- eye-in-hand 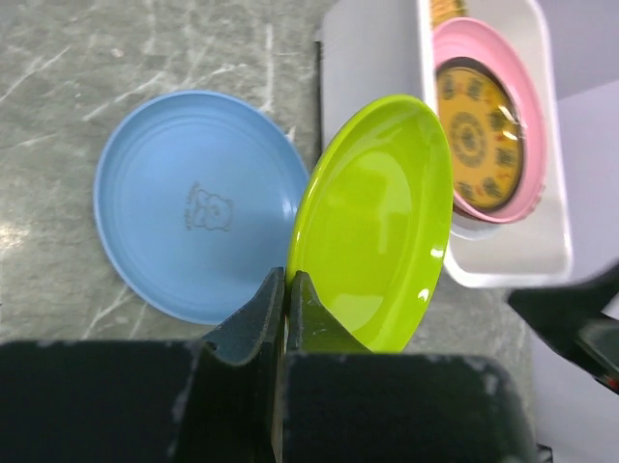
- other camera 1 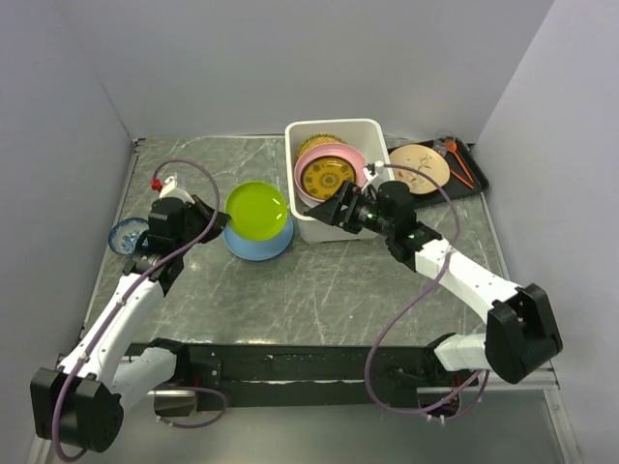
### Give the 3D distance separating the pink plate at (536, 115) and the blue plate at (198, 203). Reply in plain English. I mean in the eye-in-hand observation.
Close to 37.4 centimeters.

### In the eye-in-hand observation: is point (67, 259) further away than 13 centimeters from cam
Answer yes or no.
yes

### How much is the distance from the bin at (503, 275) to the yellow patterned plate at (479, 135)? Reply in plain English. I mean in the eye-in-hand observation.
Around 14.6 centimeters.

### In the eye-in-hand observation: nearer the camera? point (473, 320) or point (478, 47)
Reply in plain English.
Point (478, 47) sits closer.

